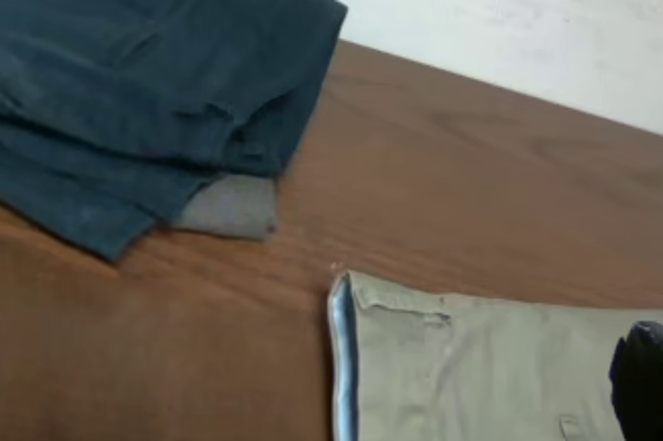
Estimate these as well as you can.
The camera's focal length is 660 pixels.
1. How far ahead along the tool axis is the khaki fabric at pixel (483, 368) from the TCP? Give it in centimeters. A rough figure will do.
17 centimeters.
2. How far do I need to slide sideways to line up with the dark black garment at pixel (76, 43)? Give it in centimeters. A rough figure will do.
Left: 14 centimeters.
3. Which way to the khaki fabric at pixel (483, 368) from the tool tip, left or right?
Right.
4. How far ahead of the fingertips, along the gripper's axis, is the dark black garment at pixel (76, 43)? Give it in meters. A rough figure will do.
0.31 meters.
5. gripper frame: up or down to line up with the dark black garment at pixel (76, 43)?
Down.
